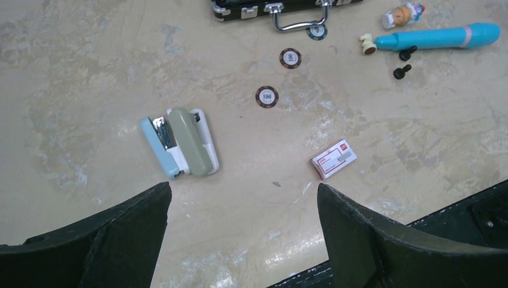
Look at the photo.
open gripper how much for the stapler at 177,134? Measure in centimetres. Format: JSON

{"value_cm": 8.7}

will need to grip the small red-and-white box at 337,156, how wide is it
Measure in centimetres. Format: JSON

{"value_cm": 4.0}

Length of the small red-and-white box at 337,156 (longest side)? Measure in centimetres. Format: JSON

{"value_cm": 7.0}

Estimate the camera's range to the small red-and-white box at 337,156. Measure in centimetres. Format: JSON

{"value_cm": 42.8}

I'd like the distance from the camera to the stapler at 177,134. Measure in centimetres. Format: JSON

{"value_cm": 37.6}

